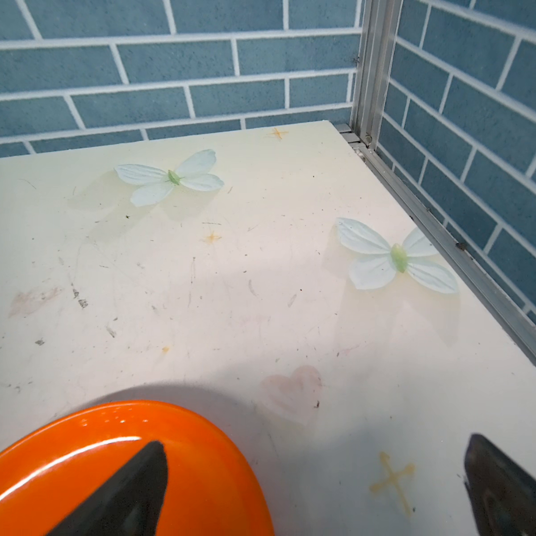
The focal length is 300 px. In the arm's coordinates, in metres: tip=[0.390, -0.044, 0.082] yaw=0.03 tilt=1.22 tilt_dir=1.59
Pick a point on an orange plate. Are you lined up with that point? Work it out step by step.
Orange plate: pixel (27, 488)
Going straight down, the gripper lands at: (304, 500)
Gap right in the picture ≈ -0.126 m
Gap up in the picture ≈ 0.004 m
Picture right, in the arm's axes = (cos(yaw), sin(yaw)) = (cos(0.03), sin(0.03)) = (1.000, 0.030)
Picture up, in the arm's axes = (-sin(yaw), cos(yaw)) = (-0.030, 1.000)
Move = gap right · picture right + gap up · picture up = -0.126 · (1.000, 0.030) + 0.004 · (-0.030, 1.000) = (-0.126, 0.000) m
New position = tip + move = (0.390, -0.044) + (-0.126, 0.000) = (0.264, -0.044) m
Distance to move = √((-0.126)² + 0.000²) = 0.126 m
Lined up (within 0.02 m)? 0.126 ≥ 0.02, so no
